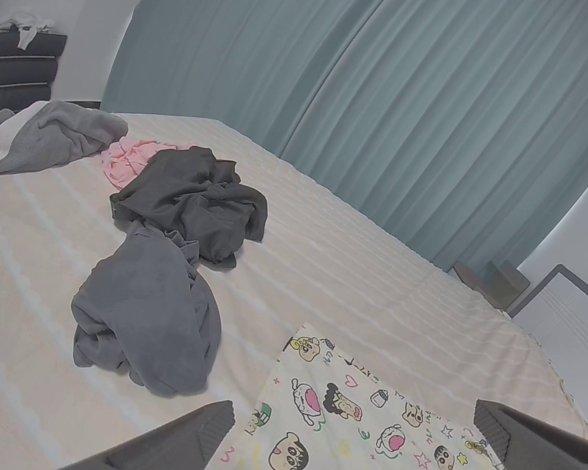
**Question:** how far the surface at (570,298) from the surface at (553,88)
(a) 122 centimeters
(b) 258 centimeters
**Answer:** (a)

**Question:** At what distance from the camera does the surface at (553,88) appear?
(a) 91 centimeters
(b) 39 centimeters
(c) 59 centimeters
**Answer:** (a)

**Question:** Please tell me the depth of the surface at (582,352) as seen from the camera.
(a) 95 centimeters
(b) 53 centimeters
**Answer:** (b)

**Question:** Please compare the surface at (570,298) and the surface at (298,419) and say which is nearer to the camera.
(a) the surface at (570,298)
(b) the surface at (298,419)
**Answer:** (b)

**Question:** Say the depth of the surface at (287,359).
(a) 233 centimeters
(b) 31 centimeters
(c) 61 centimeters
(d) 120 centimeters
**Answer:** (b)

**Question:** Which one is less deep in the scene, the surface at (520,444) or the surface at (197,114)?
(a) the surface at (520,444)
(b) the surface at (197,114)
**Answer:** (a)

